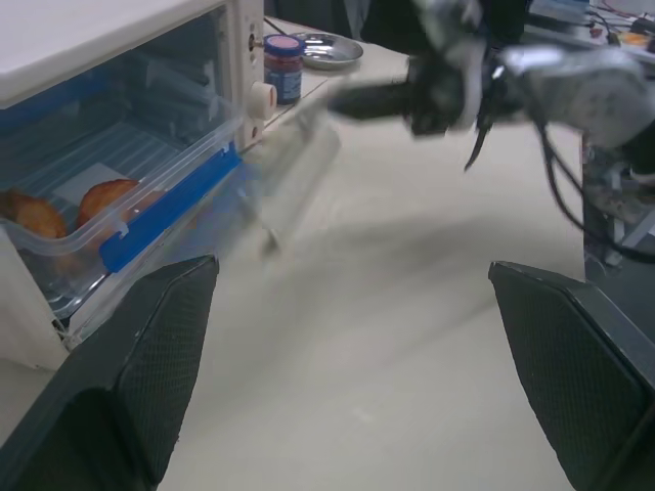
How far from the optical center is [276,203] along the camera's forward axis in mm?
402

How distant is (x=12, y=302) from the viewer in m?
0.208

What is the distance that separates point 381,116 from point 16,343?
289mm

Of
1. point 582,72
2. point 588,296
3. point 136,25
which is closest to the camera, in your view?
point 588,296

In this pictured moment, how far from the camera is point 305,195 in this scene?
0.415 m

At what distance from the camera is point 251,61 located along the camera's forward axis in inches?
14.68

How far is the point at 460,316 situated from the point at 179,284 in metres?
0.281

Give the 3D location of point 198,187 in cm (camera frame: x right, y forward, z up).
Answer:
(-10.7, 33.5, 4.9)

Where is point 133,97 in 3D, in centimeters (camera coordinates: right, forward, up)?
(-20.3, 41.9, 15.7)

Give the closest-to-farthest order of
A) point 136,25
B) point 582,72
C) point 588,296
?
point 588,296, point 136,25, point 582,72

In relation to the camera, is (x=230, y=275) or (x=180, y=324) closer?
(x=180, y=324)

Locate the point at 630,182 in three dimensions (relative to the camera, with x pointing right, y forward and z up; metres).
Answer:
(0.251, 0.329, 0.053)

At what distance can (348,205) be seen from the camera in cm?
41.0

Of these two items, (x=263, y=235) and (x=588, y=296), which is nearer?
(x=588, y=296)

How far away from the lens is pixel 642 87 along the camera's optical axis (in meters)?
0.288

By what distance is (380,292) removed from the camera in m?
0.332

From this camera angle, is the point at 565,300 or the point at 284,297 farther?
the point at 284,297

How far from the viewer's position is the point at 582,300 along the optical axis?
72 millimetres

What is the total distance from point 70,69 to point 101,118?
0.842ft

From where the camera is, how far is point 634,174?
0.321 metres

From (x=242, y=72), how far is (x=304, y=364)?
267 mm

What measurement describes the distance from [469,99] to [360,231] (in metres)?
0.151
